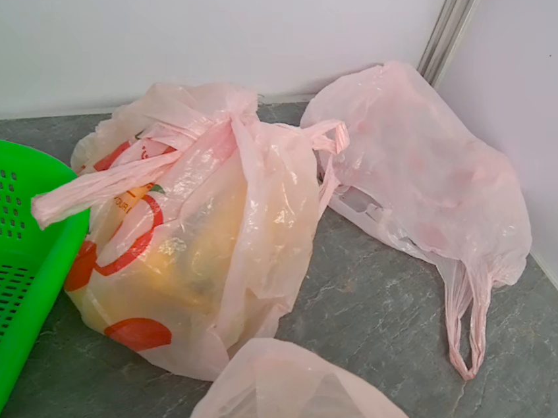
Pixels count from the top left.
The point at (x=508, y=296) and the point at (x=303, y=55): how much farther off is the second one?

16.1 centimetres

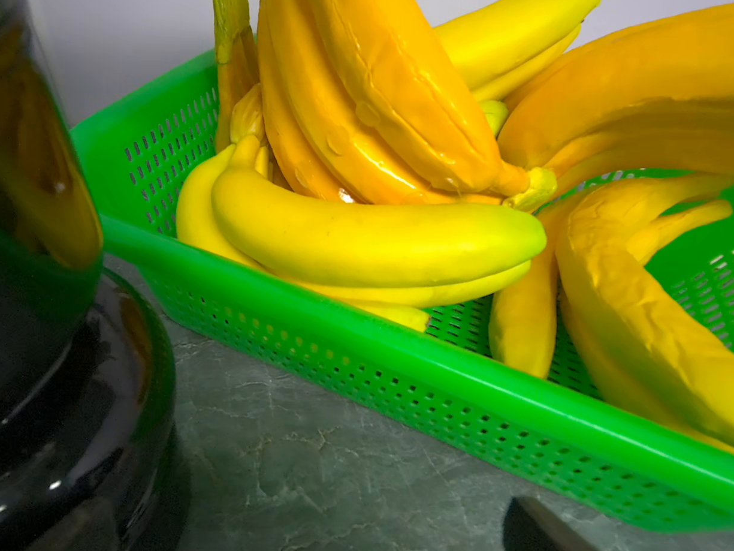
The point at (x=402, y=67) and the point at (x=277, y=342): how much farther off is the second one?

3.2 centimetres

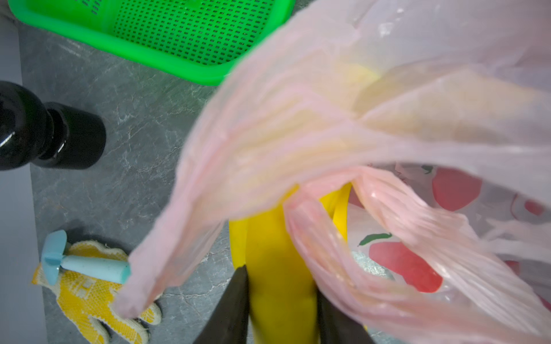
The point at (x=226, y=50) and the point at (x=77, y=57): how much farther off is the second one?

6.6 centimetres

